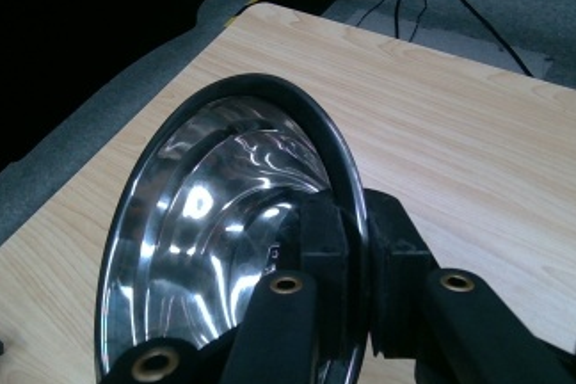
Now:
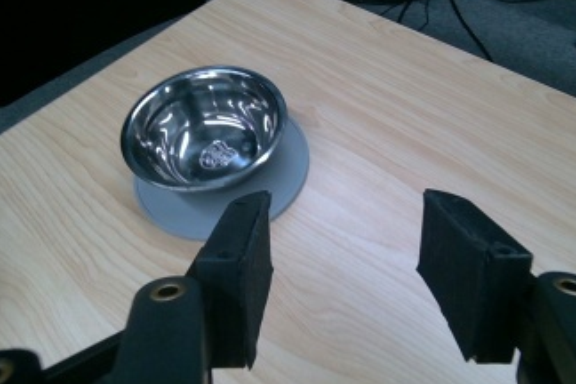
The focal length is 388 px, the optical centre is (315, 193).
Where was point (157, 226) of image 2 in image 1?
hidden
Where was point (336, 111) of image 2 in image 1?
[361, 154]
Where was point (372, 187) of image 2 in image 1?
hidden
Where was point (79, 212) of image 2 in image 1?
hidden
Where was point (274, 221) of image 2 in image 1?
hidden
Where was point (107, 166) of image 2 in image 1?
hidden
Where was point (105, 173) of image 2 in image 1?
hidden
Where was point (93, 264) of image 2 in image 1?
hidden
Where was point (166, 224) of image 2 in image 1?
hidden
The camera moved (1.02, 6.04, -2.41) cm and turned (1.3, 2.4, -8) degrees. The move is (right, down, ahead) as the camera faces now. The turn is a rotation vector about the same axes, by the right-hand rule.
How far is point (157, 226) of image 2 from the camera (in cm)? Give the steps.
Same point in image 1: hidden, so can't triangulate
Depth by eye ≈ 32.9 cm
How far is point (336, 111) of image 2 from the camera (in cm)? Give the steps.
Same point in image 1: (361, 154)
Lens distortion: small
With the camera's turn undone = (361, 154) rotated by (-1.3, -2.4, 8) degrees = (349, 169)
Shift in y = 169 - 111 = 58 px
Pixels from centre = 169 - 193 = -24 px
Depth = (focal length × move down - pixels from centre × move ahead) / shift = (388 × 6.04 - (-24) × (-2.41)) / 58 = (2343.52 - 57.84) / 58 = 2285.68 / 58 = 39.4 cm
